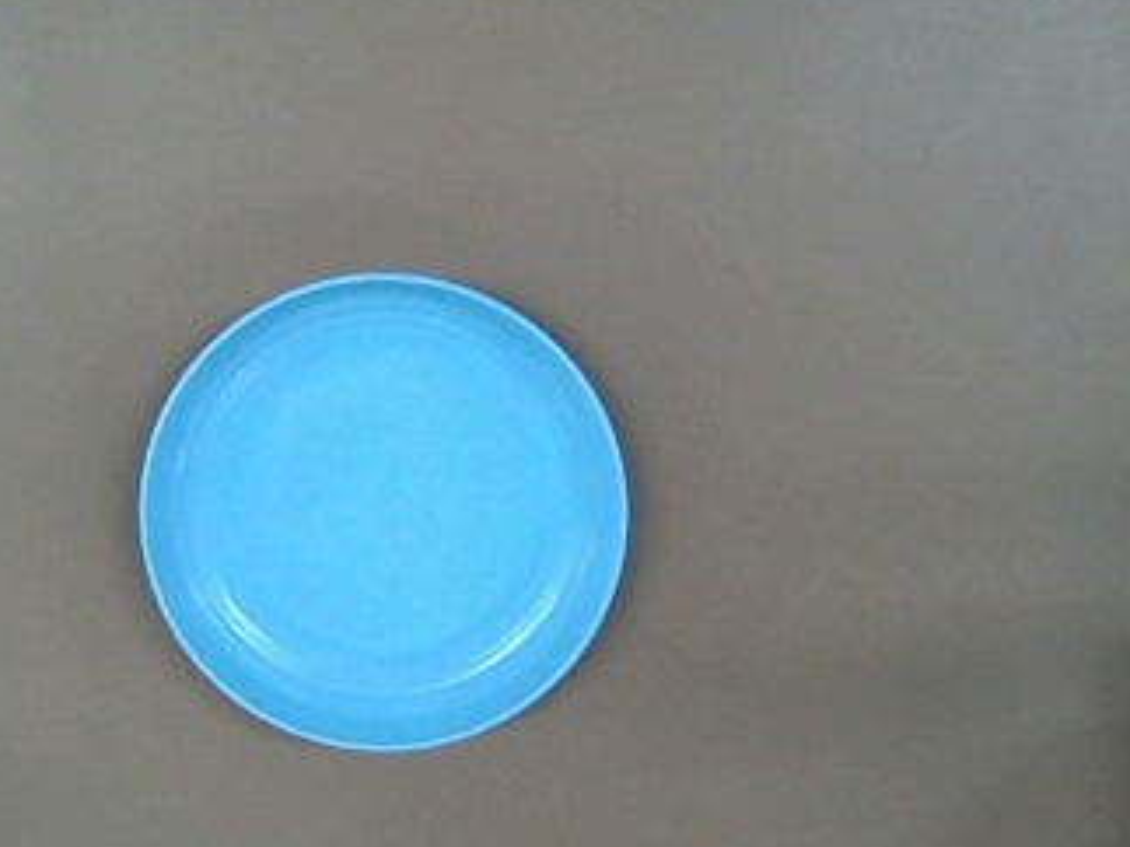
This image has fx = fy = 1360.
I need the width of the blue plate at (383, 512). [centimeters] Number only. 20.0
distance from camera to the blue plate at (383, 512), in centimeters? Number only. 56.3
